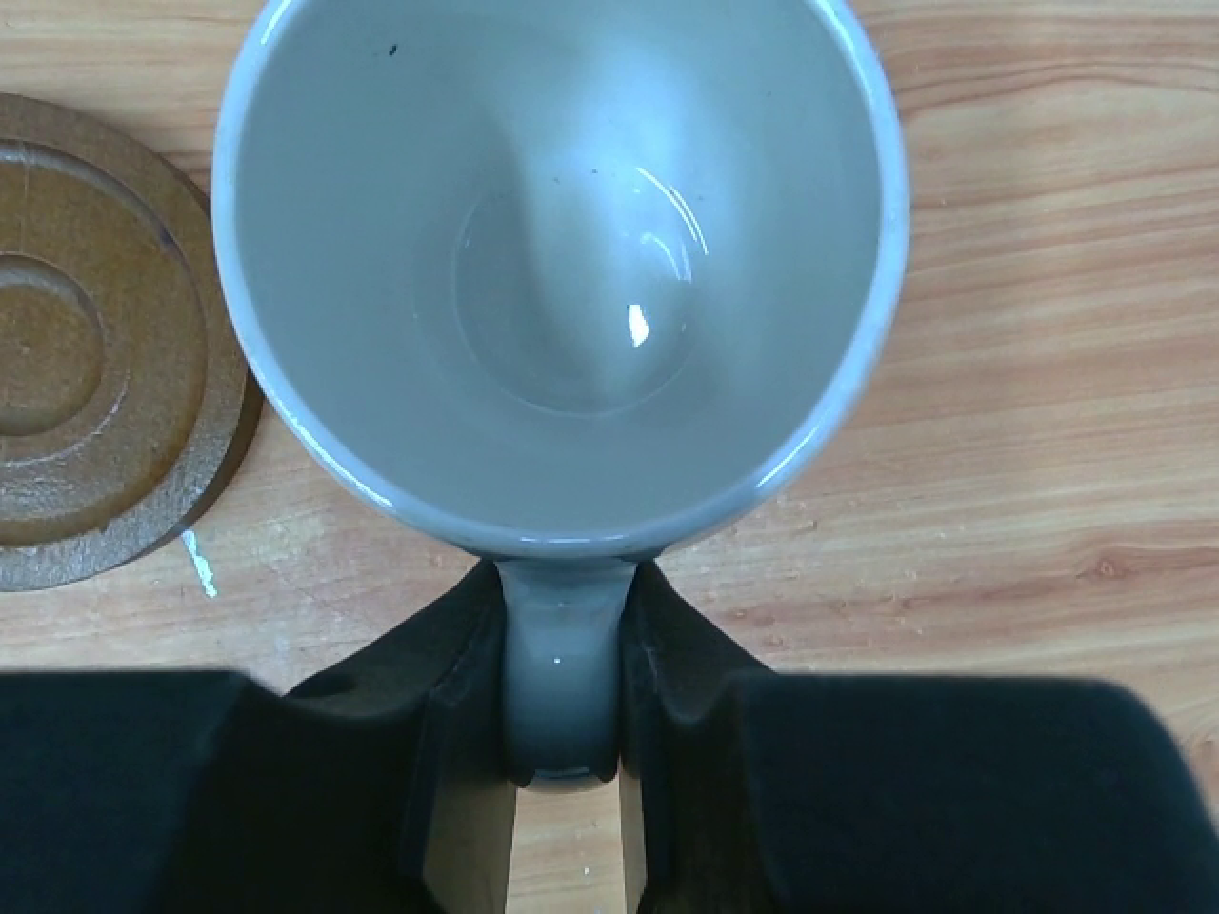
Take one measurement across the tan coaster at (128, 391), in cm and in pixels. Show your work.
Actual span ≈ 9.4 cm
Opposite edges: (130, 139), (130, 558)
Span in pixels = 558 - 139 = 419 px
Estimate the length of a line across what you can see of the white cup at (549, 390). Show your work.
Actual span ≈ 7.4 cm
Opposite edges: (265, 390), (861, 390)
Span in pixels = 861 - 265 = 596 px
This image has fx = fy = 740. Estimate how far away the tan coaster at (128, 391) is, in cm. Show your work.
Distance = focal length · actual span / span in pixels = 740 · 9.4 / 419 = 16.6 cm
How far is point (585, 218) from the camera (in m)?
0.142
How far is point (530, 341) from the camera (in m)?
0.145
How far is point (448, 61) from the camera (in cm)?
11.6
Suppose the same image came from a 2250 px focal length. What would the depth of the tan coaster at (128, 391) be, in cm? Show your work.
Distance = focal length · actual span / span in pixels = 2250 · 9.4 / 419 = 50.5 cm
